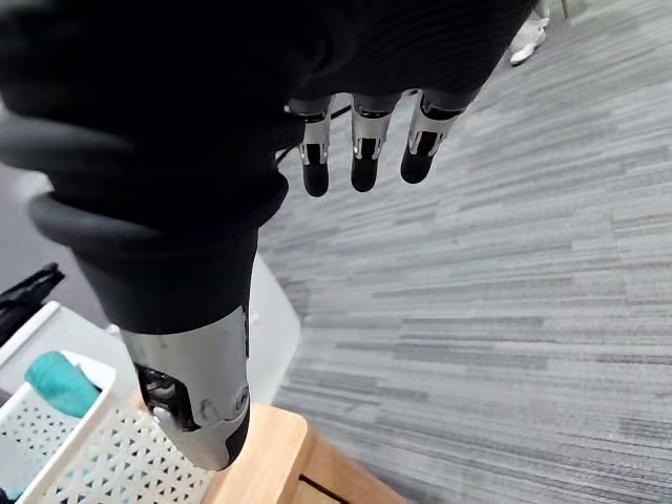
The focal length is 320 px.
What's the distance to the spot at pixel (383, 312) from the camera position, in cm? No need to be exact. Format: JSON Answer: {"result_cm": 105}
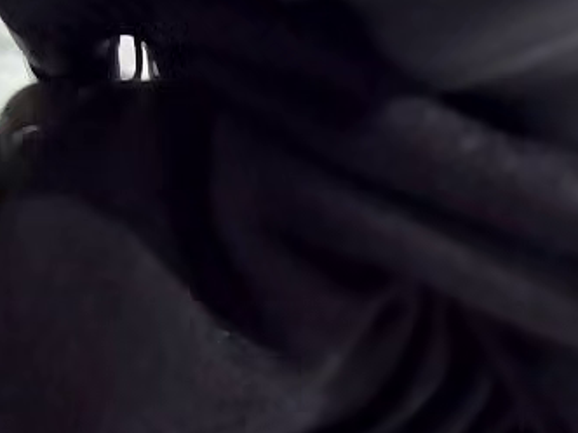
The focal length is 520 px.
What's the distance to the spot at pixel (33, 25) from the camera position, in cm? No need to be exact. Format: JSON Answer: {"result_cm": 9}
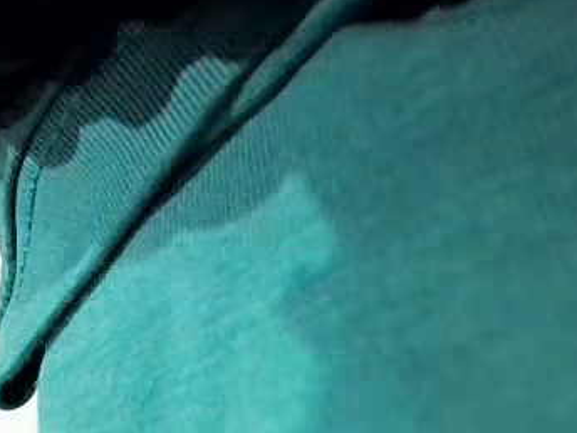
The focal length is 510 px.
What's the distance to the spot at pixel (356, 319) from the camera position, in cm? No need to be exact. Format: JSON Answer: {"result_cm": 6}
